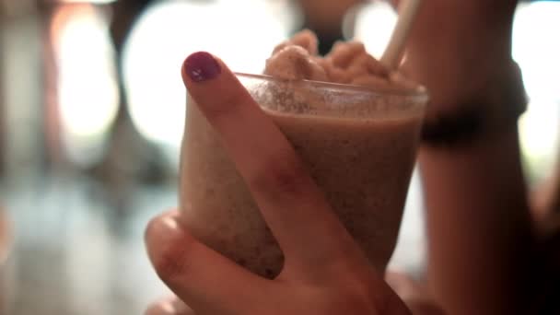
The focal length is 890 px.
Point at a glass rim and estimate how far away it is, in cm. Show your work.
Position in the image: (378, 92)
Opposite edges: (234, 74), (427, 96)
Apparent span = sqrt((427 - 234)^2 + (96 - 74)^2) = 194 px
Physical span: about 6.9 cm
Distance = focal length * physical span / apparent span = 890 * 6.9 / 194 = 31.7 cm
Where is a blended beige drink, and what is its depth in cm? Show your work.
Position in the image: (328, 149)
Opposite edges: (184, 221), (424, 92)
Apparent span = sqrt((424 - 184)^2 + (221 - 92)^2) = 272 px
Physical span: about 9.2 cm
Distance = focal length * physical span / apparent span = 890 * 9.2 / 272 = 30.1 cm
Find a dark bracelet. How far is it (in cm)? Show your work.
Position in the image: (478, 116)
Opposite edges: (423, 144), (524, 93)
Apparent span = sqrt((524 - 423)^2 + (144 - 93)^2) = 113 px
Physical span: about 5.2 cm
Distance = focal length * physical span / apparent span = 890 * 5.2 / 113 = 41.0 cm
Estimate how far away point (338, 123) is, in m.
0.297
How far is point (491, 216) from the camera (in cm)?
45.2
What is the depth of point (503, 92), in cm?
41.2
